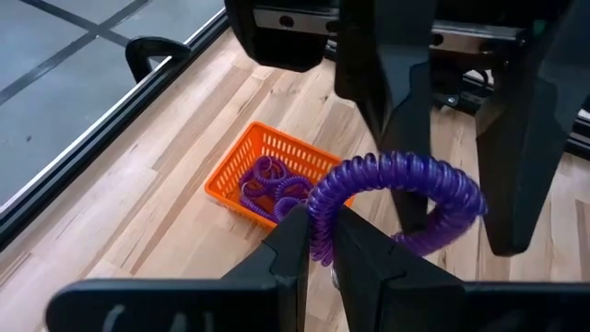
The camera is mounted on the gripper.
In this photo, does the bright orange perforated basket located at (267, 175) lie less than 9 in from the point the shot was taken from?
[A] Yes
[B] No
B
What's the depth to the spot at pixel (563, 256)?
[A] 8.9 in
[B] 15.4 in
B
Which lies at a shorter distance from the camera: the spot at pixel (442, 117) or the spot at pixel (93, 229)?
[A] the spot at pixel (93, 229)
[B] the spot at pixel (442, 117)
A
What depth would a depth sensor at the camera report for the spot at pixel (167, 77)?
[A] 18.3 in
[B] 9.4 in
A
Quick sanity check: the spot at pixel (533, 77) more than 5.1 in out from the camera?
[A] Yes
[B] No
B
